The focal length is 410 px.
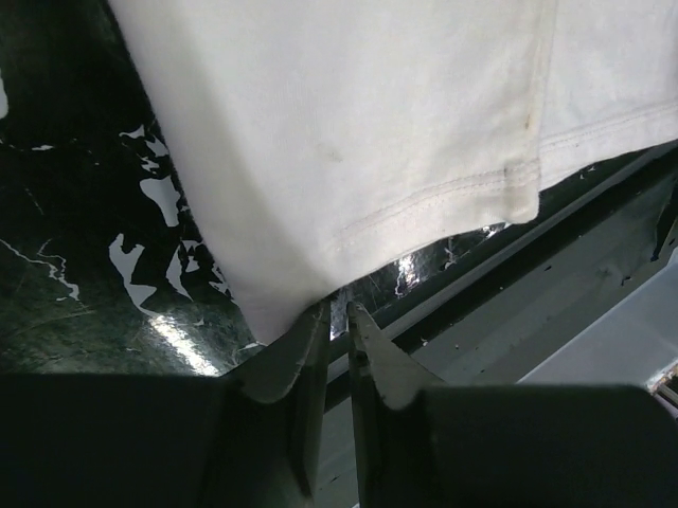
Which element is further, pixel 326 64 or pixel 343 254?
pixel 343 254

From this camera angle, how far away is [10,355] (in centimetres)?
10.2

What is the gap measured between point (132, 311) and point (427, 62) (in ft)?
0.344

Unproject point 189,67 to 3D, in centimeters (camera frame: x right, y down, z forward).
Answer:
(-3.0, -3.8, 8.2)

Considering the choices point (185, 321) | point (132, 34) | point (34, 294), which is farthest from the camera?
point (185, 321)

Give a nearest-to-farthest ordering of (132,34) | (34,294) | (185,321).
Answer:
1. (132,34)
2. (34,294)
3. (185,321)

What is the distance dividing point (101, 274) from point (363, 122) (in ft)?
0.257

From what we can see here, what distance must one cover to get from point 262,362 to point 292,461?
0.028m

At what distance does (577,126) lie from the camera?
0.160m

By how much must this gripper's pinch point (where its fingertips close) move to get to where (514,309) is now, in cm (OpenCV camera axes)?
(10.0, 1.0, 8.4)

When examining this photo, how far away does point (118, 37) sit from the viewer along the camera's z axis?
0.079m

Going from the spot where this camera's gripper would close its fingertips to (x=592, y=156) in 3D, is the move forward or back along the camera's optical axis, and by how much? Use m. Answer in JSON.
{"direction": "forward", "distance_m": 0.024}

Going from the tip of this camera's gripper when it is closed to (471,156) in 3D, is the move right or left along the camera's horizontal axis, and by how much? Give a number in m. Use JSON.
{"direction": "right", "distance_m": 0.044}

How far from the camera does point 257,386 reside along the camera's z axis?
7.3 centimetres

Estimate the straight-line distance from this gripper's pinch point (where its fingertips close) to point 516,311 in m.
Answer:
0.134

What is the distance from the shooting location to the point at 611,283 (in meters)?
0.287

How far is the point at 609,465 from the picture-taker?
3.0 centimetres

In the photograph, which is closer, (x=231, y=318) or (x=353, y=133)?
(x=353, y=133)

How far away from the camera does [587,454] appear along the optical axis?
0.030 metres

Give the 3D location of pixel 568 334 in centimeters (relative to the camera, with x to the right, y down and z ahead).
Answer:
(16.7, 5.7, 30.1)

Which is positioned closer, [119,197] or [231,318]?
[119,197]

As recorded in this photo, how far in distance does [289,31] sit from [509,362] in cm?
24.6

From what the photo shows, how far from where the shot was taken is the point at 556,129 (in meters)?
0.155

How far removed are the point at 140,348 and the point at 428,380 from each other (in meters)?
0.086

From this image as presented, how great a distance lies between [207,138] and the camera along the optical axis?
0.302 ft

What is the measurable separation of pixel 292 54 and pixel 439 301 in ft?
0.463

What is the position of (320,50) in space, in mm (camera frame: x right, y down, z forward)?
(-5, -48, 95)
